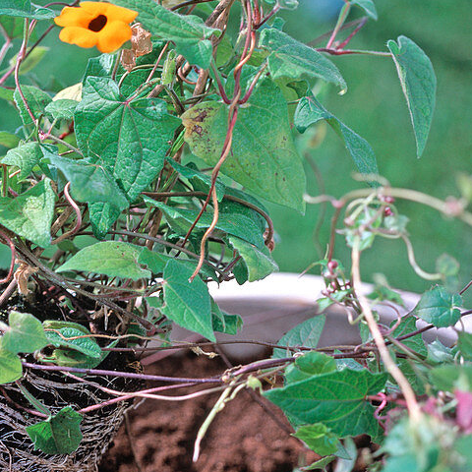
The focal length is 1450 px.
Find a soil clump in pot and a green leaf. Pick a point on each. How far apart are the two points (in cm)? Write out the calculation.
Soil clump in pot: pixel (3, 416), depth ≈ 77.0 cm
Green leaf: pixel (251, 145), depth ≈ 72.3 cm
Gap across the image ≈ 18.7 cm
Depth gap = 77.0 - 72.3 = 4.7 cm
Distance = sqrt(gap across the image^2 + depth gap^2) = sqrt(18.7^2 + 4.7^2) = 19.3 cm
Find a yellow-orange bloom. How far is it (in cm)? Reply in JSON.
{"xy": [96, 26], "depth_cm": 70.0}
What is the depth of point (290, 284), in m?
0.976
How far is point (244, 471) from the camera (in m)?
0.961
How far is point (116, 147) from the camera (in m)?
0.714
